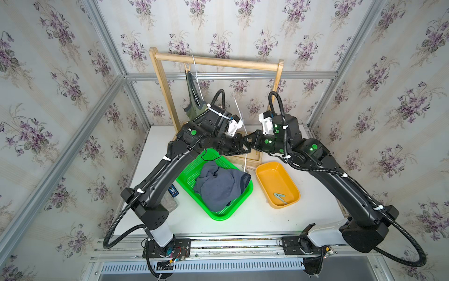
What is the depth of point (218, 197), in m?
0.81
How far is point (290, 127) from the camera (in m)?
0.47
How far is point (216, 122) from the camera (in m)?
0.49
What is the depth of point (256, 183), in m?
0.95
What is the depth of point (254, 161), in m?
0.99
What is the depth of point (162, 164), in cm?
44.0
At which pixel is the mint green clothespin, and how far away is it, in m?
(278, 195), 0.885 m
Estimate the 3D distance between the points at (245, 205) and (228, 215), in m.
0.16
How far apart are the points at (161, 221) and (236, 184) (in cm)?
42.0
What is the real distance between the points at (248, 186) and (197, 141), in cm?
51.0
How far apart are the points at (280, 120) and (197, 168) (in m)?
0.65
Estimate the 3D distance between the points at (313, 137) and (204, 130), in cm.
103.4
